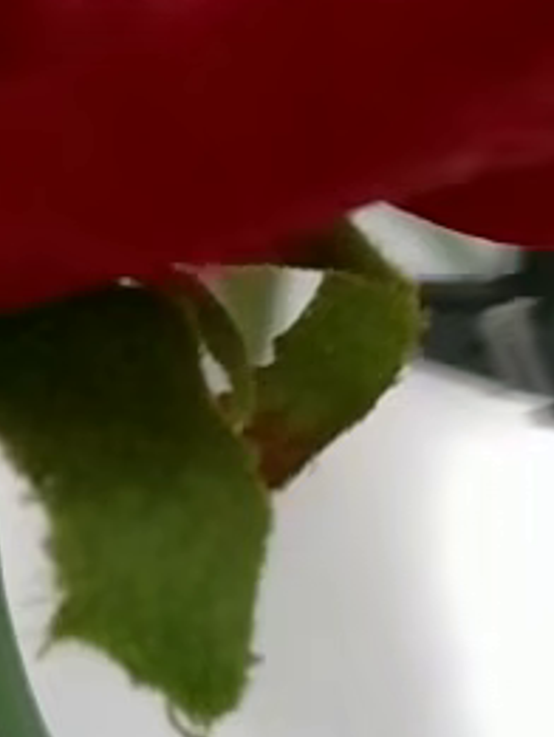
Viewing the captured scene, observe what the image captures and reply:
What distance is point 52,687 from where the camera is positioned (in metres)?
0.31

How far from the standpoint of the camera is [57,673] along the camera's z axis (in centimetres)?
30.7

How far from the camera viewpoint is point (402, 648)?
14.74 inches

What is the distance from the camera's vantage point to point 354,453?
1.175ft

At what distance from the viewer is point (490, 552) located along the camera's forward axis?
0.39m

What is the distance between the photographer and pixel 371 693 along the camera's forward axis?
368mm

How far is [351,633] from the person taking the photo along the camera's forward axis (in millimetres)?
363

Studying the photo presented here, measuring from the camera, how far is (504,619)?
0.40m

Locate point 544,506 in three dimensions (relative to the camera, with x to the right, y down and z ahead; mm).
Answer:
(94, 48, 407)

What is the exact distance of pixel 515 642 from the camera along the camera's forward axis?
0.40 meters
